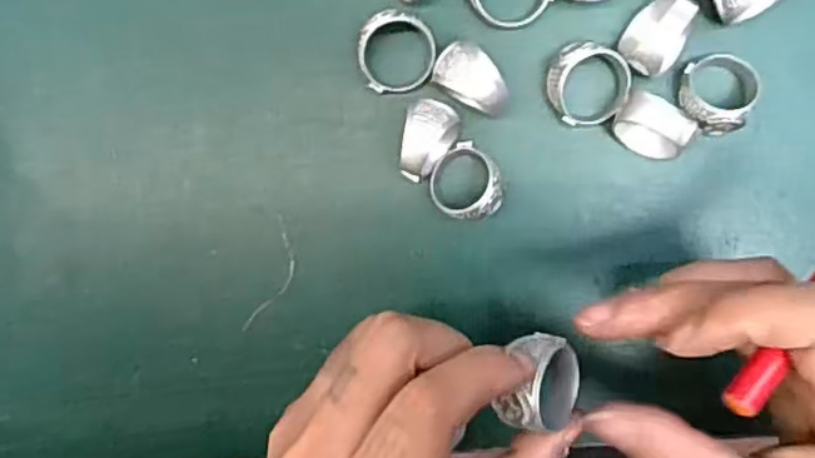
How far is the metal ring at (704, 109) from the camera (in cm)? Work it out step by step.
Edge pixels: (676, 94), (759, 94)
Real size: about 2.7 cm
Size in pixels = 759 - 676 = 83 px
Focal length: about 800 px
Distance = focal length * real size / size in pixels = 800 * 2.7 / 83 = 26.0 cm
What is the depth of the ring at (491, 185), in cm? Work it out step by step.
Edge pixels: (465, 140), (465, 219)
Real size: about 2.7 cm
Size in pixels = 219 - 140 = 79 px
Distance = focal length * real size / size in pixels = 800 * 2.7 / 79 = 27.3 cm
